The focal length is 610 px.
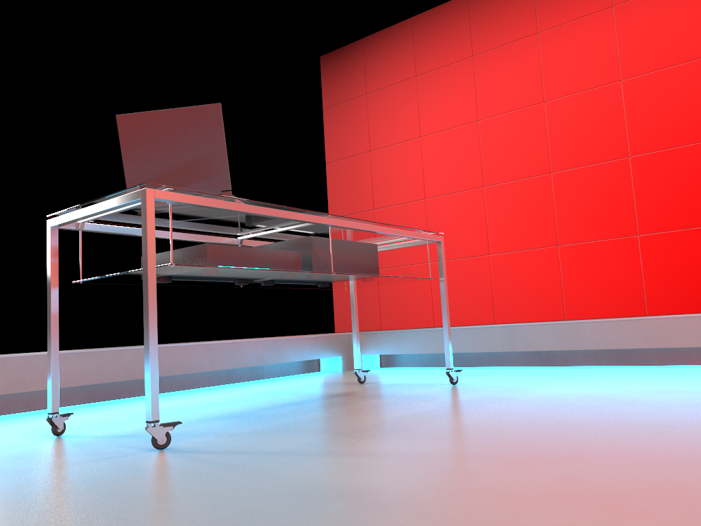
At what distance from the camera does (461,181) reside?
4557 mm

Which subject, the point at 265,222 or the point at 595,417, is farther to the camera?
the point at 265,222

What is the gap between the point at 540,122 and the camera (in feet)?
13.8

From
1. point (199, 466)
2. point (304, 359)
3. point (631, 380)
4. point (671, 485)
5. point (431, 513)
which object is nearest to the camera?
point (431, 513)

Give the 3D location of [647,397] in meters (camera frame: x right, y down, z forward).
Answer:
(0.97, 0.44, 1.98)

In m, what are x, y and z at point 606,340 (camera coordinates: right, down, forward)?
(1.30, 0.39, 3.09)

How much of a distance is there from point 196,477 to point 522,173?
3.56m

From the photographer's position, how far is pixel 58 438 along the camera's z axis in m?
1.83

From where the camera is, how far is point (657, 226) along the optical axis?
370 centimetres

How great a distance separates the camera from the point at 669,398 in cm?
193

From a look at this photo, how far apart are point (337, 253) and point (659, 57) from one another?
2.65 metres

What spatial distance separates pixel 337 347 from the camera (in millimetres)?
4011

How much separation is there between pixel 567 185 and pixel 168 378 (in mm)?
2792

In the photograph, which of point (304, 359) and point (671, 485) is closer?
point (671, 485)

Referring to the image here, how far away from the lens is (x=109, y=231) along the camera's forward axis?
2066mm

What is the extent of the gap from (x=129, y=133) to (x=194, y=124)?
21 cm

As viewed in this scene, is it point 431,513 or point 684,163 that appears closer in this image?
point 431,513

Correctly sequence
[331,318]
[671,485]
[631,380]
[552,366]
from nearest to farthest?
1. [671,485]
2. [631,380]
3. [552,366]
4. [331,318]

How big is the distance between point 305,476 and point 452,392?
4.46 ft

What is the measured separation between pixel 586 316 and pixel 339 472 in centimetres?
316

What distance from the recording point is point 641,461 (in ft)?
3.73

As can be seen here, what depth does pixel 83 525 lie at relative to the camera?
94 centimetres

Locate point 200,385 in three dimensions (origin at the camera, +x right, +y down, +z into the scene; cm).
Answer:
(-83, 68, 337)
